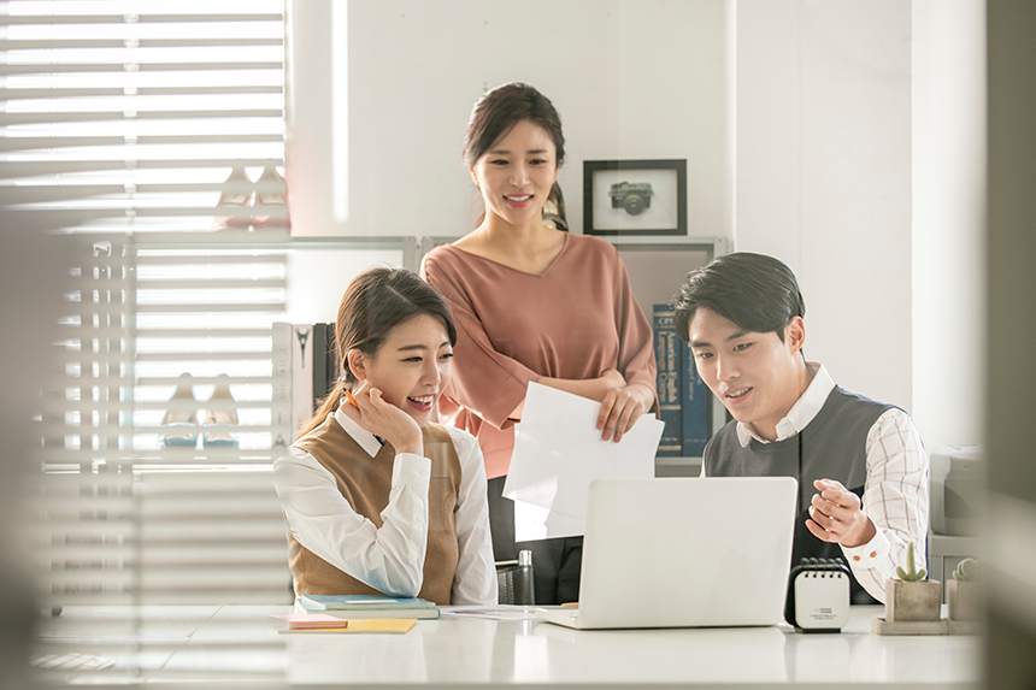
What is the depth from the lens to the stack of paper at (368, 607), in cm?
444.6
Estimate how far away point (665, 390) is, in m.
4.662
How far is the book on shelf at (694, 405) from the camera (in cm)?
464.0
